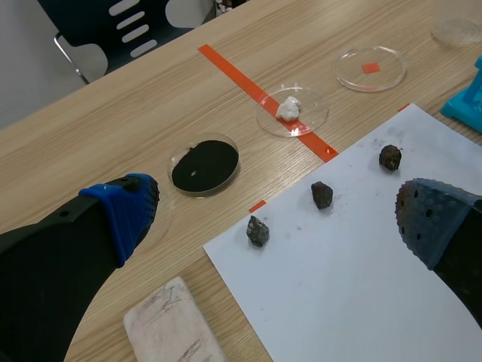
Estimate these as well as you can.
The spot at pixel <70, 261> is 21.1 cm above the table.
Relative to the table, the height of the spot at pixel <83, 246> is 20.9 cm.
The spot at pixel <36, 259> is 22.1 cm above the table.
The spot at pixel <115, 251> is 19.4 cm above the table.
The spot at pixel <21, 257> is 22.5 cm above the table.
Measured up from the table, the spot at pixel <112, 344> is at 0.0 cm.
